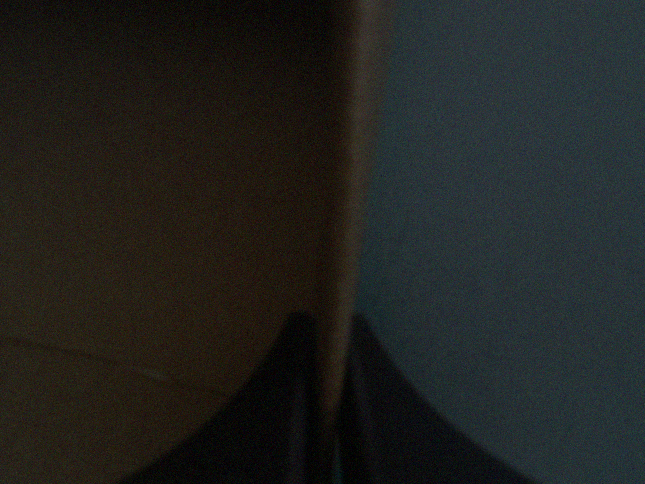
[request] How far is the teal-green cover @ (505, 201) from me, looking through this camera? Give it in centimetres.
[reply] 38.2
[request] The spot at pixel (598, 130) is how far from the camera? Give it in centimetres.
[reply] 39.6
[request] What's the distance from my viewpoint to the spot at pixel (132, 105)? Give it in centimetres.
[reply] 19.8
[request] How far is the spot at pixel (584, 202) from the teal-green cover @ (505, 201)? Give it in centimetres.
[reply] 5.6
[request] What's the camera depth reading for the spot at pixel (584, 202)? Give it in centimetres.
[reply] 37.6
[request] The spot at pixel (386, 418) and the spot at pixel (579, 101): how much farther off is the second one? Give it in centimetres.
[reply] 33.0
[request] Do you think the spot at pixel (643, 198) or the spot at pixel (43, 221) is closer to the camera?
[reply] spot at pixel (43, 221)
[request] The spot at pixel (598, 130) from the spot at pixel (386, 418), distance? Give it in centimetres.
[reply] 39.4
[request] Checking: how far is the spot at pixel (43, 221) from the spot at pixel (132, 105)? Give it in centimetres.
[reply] 6.7
